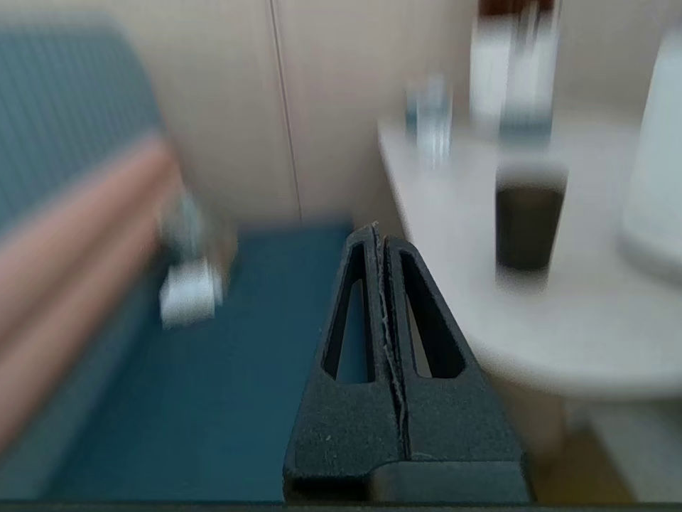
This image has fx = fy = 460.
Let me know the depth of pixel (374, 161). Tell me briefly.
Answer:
Approximately 161 centimetres.
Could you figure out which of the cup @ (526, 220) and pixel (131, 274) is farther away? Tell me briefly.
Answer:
Pixel (131, 274) is the more distant one.
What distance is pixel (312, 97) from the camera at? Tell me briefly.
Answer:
Around 150 centimetres.
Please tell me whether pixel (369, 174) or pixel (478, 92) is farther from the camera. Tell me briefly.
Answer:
That would be pixel (369, 174).
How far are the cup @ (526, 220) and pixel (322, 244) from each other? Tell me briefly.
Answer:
~94 centimetres
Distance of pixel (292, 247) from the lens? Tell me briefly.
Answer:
About 144 centimetres from the camera.
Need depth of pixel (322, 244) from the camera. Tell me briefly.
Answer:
Somewhere near 143 centimetres.
